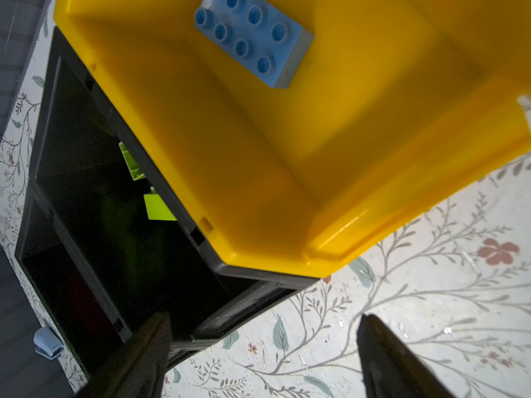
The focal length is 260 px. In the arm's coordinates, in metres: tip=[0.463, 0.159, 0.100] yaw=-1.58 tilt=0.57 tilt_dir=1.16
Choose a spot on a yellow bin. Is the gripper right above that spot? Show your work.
Yellow bin: at (451, 41)
Going straight down, the gripper lands at: (310, 271)
Gap right in the picture ≈ 0.045 m
Gap up in the picture ≈ 0.098 m
Picture right, in the arm's axes = (cos(yaw), sin(yaw)) = (cos(-1.58), sin(-1.58)) = (-0.009, -1.000)
Picture up, in the arm's axes = (-sin(yaw), cos(yaw)) = (1.000, -0.009)
Move = gap right * picture right + gap up * picture up = 0.045 * (-0.009, -1.000) + 0.098 * (1.000, -0.009) = (0.098, -0.046) m
Goal = tip + move = (0.463, 0.159) + (0.098, -0.046) = (0.561, 0.113) m
Length of the move = sqrt(0.098^2 + (-0.046)^2) = 0.108 m
Lined up (within 0.02 m)? 0.108 >= 0.02, so no
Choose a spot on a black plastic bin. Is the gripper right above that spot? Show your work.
Black plastic bin: at (149, 266)
Going straight down, the gripper lands at: (310, 271)
Gap right in the picture ≈ -0.132 m
Gap up in the picture ≈ -0.040 m
Picture right, in the arm's axes = (cos(yaw), sin(yaw)) = (cos(-1.58), sin(-1.58)) = (-0.009, -1.000)
Picture up, in the arm's axes = (-sin(yaw), cos(yaw)) = (1.000, -0.009)
Move = gap right * picture right + gap up * picture up = -0.132 * (-0.009, -1.000) + (-0.040) * (1.000, -0.009) = (-0.039, 0.132) m
Goal = tip + move = (0.463, 0.159) + (-0.039, 0.132) = (0.424, 0.291) m
Length of the move = sqrt((-0.039)^2 + 0.132^2) = 0.138 m
Lined up (within 0.02 m)? 0.138 >= 0.02, so no
